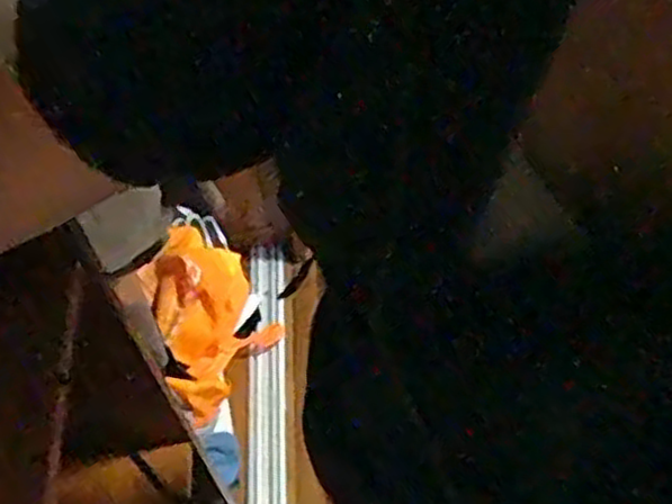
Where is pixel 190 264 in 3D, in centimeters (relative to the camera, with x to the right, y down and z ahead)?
(-22.2, 2.0, 127.6)

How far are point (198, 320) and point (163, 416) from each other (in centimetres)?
33.4

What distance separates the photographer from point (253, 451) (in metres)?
1.348

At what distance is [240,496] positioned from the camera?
4.355 feet

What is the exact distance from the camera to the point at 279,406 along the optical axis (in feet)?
4.558

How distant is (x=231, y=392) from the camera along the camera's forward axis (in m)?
1.371

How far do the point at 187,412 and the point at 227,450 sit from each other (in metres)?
0.098

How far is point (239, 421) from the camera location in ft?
4.495

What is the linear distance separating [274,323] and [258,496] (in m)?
0.293

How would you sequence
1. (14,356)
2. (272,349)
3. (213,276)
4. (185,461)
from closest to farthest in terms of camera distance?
(14,356)
(185,461)
(213,276)
(272,349)

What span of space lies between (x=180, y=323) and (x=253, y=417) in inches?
8.33

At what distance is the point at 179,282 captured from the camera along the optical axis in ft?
4.183

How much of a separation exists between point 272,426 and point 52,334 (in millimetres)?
734

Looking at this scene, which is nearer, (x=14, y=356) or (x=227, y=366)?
(x=14, y=356)

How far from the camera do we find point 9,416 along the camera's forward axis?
0.682 metres

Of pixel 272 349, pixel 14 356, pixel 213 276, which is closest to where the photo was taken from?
pixel 14 356

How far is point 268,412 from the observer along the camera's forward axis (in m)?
1.383

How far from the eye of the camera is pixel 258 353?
1.431 m

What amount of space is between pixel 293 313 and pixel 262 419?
0.615 ft

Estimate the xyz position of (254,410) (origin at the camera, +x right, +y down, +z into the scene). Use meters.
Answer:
(-0.135, 0.262, 1.384)

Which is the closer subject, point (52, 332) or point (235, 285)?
point (52, 332)

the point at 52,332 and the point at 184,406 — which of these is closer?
the point at 52,332

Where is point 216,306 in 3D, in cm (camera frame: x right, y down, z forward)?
(-18.7, 8.5, 130.5)
